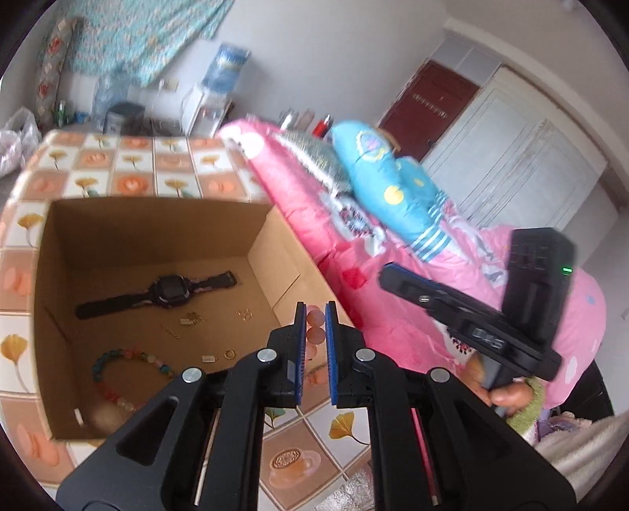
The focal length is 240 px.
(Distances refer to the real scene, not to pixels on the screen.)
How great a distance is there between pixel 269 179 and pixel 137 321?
17.49 inches

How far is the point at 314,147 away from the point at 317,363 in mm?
601

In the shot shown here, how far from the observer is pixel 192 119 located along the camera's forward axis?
140.0cm

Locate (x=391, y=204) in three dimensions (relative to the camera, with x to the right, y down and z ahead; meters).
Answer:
(0.219, -0.134, 0.673)

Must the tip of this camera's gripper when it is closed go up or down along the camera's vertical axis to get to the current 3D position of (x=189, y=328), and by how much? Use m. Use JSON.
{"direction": "down", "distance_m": 0.059}

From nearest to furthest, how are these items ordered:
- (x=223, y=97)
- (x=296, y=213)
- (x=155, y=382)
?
(x=155, y=382) → (x=296, y=213) → (x=223, y=97)

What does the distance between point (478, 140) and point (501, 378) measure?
9.376 ft

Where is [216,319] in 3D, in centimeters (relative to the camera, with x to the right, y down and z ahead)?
(-12.9, 8.9, 28.6)

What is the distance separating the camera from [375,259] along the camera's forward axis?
53.5 cm

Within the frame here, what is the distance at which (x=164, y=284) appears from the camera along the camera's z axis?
257 mm

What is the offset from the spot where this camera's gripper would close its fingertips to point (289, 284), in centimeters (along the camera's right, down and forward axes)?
(-3.6, 1.0, 18.8)

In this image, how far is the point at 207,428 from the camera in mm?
57

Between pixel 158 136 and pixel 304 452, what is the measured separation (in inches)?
73.89

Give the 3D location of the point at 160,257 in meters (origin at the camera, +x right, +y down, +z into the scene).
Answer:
(-0.211, 0.009, 0.279)

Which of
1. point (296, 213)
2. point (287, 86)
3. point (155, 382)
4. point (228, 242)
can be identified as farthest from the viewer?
point (287, 86)

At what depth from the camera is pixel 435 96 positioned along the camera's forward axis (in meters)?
2.247

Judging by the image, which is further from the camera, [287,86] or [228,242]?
[287,86]

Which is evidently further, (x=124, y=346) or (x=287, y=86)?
(x=287, y=86)

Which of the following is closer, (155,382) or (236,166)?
(155,382)

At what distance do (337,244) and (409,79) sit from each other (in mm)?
3106

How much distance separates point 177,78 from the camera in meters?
1.221

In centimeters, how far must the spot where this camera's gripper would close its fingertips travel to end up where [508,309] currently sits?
17.5

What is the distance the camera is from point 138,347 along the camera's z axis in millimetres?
199

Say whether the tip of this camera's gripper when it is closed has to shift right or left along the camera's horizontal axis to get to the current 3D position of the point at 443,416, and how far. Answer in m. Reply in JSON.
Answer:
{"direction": "right", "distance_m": 0.035}

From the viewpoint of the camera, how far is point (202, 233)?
29.6cm

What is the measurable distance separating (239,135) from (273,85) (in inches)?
60.90

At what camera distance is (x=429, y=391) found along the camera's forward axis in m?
0.061
